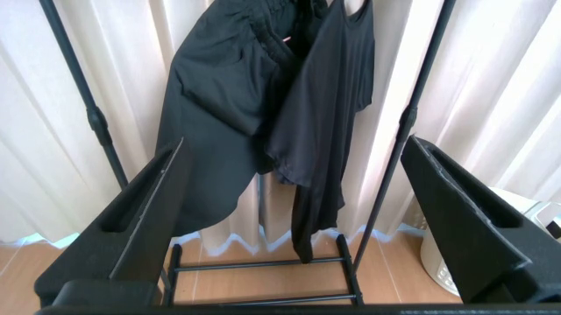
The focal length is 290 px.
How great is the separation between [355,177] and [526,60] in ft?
1.99

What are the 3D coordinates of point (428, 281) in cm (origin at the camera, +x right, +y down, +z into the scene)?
(66.8, 55.1, 125.9)

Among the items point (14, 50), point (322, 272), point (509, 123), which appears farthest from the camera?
point (322, 272)

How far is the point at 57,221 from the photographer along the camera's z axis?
115.1cm

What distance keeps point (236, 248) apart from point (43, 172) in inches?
31.76

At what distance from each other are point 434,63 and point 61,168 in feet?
4.06

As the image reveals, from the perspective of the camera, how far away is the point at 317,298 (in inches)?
45.02

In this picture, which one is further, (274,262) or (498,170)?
(274,262)

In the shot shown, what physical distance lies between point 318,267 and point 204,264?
0.51m

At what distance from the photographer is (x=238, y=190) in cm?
63.3

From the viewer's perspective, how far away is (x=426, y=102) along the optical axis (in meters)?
0.89

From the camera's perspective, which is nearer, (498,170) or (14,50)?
(14,50)

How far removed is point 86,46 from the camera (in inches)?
27.76

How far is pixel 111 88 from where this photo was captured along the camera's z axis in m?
0.79

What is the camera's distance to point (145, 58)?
0.77m

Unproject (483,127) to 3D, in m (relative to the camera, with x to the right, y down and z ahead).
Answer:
(0.667, -0.100, 0.919)

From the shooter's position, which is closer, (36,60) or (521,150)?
(36,60)

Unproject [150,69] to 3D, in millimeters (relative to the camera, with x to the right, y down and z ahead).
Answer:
(-355, -246, 790)

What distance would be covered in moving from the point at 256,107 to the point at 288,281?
36.55 inches

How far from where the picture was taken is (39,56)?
0.72 metres

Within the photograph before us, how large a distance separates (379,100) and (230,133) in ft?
1.72

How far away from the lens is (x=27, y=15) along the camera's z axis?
2.160 feet

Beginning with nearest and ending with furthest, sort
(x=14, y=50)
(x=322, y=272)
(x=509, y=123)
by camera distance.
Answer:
(x=14, y=50), (x=509, y=123), (x=322, y=272)
